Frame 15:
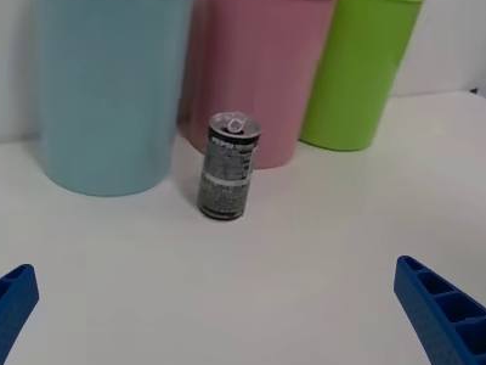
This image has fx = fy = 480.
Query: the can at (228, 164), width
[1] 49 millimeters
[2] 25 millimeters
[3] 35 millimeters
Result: [1] 49 millimeters
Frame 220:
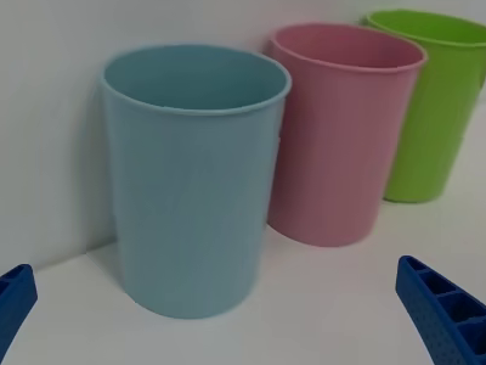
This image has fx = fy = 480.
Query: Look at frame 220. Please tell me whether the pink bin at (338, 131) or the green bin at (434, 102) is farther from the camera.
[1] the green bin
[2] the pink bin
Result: [1] the green bin
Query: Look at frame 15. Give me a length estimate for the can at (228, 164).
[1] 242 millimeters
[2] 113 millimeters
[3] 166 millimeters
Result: [2] 113 millimeters
